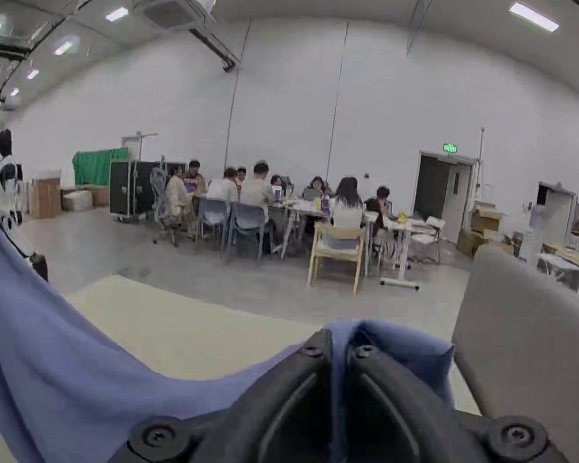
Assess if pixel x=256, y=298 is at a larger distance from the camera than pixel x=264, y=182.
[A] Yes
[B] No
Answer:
B
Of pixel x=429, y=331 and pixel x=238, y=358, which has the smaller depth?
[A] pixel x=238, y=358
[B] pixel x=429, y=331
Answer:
A
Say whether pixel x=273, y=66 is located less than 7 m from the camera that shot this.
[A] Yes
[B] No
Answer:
A
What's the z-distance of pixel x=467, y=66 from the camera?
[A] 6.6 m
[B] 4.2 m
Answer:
B
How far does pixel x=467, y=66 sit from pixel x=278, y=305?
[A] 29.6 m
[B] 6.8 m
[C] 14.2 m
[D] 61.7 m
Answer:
B
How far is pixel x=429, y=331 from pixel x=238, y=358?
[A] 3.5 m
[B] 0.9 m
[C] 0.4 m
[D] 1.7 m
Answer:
D
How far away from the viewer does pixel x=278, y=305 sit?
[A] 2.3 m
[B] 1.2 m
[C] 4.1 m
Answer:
A
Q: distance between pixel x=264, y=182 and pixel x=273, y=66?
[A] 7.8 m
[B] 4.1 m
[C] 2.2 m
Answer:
B
